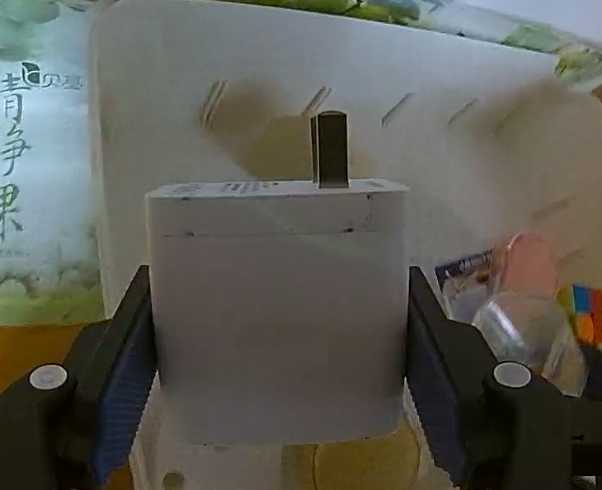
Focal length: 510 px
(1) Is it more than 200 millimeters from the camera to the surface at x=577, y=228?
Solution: yes
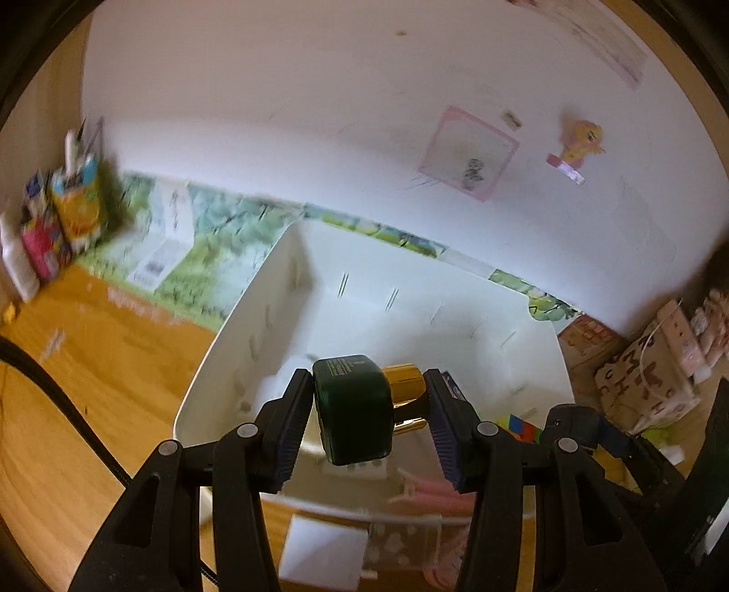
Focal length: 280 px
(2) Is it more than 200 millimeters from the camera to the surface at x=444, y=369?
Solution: yes
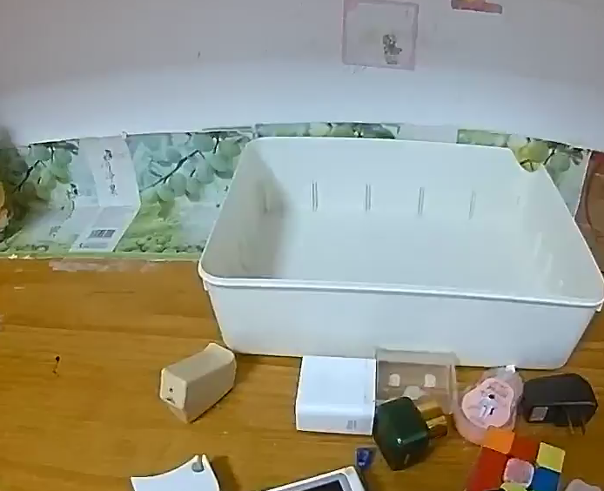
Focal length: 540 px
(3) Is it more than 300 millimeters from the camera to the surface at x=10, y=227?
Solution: yes
